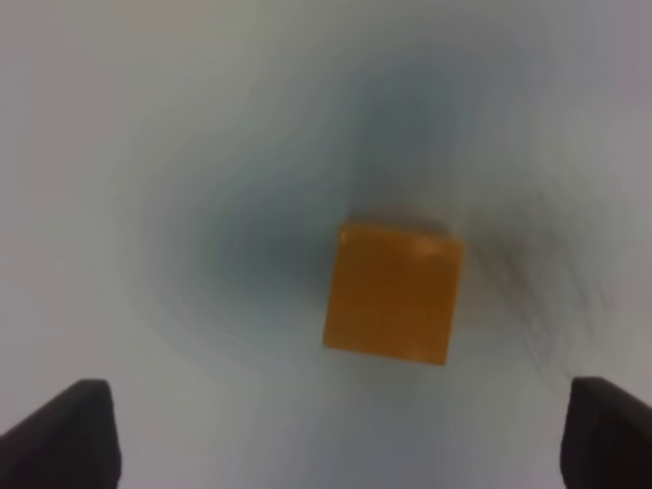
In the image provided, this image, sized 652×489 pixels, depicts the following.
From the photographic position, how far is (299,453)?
0.896 feet

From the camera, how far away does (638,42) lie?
0.791 ft

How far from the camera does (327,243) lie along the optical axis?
0.262 m

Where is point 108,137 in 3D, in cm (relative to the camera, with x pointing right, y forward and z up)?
(-9.3, 26.9, 4.5)

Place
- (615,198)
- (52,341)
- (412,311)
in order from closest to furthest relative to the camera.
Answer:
(412,311), (615,198), (52,341)

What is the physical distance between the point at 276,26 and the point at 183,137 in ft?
0.197

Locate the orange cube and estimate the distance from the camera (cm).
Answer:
(392, 293), 21.6 cm

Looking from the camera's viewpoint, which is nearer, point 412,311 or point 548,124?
point 412,311

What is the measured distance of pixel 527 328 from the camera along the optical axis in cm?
25.6

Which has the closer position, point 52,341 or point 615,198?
point 615,198

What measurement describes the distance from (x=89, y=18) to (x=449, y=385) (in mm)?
218

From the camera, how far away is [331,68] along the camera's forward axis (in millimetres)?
255

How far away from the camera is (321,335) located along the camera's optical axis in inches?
10.50

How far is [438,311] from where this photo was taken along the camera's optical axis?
21.5 cm

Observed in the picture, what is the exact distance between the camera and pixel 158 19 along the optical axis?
262 mm

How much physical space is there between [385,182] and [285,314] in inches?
2.79

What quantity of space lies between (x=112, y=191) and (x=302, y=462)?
0.145m

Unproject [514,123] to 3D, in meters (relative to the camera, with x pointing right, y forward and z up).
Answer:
(0.076, 0.249, 0.047)
